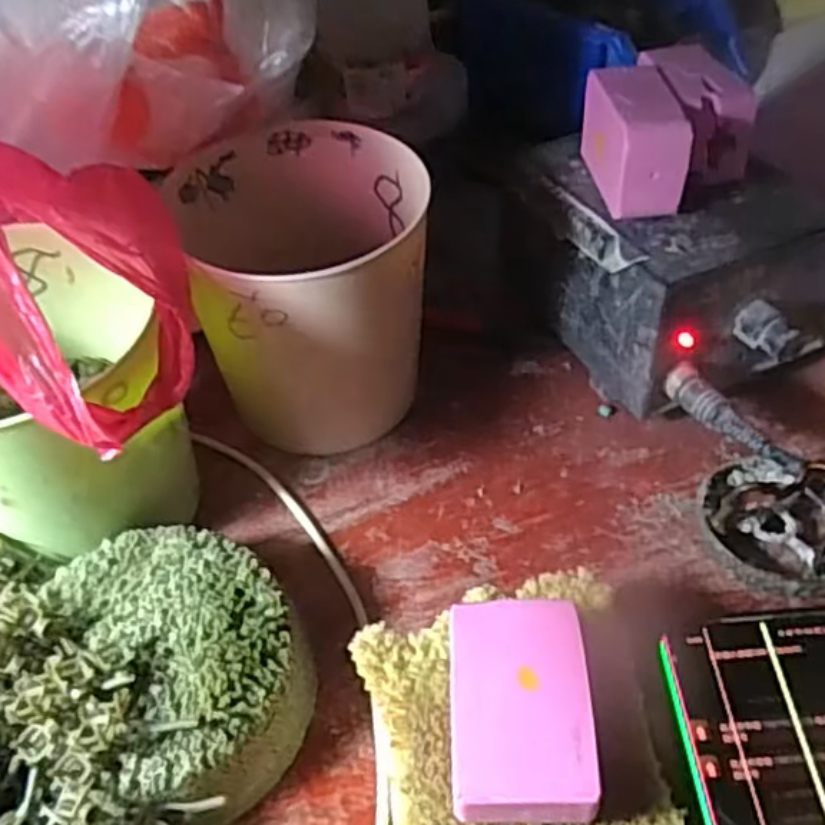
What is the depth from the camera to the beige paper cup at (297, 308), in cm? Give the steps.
Opposite edges: (303, 119), (303, 454)
True size parallel to the image plane ~ 15.8 cm
Apparent size = 454 - 119 = 335 px
Focal length ~ 840 px
Distance = focal length * true size / apparent size = 840 * 15.8 / 335 = 39.6 cm
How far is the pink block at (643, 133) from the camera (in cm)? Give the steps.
Opposite edges: (636, 65), (636, 218)
True size parallel to the image plane ~ 7.2 cm
Apparent size = 218 - 65 = 153 px
Distance = focal length * true size / apparent size = 840 * 7.2 / 153 = 39.5 cm
